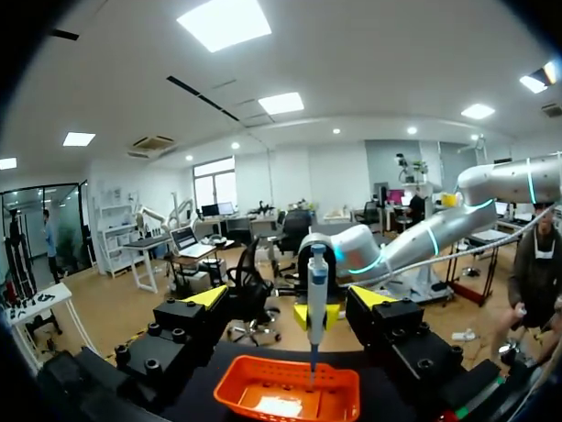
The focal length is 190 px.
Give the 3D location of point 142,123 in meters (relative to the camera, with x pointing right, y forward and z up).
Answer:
(-2.147, 2.220, 1.366)

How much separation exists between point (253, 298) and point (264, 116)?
9.797ft

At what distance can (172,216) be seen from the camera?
2.771 metres

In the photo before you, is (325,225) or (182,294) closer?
(182,294)

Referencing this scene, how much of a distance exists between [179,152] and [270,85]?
110.36 inches

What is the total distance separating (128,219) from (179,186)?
222.3 centimetres

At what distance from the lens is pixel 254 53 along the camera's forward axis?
1424mm

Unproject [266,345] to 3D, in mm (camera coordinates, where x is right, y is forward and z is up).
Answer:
(-135, 1372, -1141)

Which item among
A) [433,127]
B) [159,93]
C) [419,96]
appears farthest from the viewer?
[433,127]

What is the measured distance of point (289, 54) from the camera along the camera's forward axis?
1491 mm

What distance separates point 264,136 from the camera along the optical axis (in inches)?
158.17

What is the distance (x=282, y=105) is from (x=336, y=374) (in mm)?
3088

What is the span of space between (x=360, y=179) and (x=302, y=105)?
9.291 feet

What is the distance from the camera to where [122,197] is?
3.399m

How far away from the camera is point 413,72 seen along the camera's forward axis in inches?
58.95

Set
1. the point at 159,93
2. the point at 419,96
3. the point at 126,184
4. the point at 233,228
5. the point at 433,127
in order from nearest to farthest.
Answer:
the point at 159,93 → the point at 419,96 → the point at 433,127 → the point at 126,184 → the point at 233,228

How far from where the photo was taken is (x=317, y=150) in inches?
194.27

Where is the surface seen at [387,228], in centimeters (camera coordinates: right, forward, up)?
(254.6, 417.0, -41.8)

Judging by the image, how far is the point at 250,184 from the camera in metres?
5.342

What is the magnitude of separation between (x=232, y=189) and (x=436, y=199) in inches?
226.97

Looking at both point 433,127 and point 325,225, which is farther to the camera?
point 433,127

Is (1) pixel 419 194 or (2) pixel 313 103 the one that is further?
(2) pixel 313 103

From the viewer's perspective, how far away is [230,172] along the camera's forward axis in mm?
5439
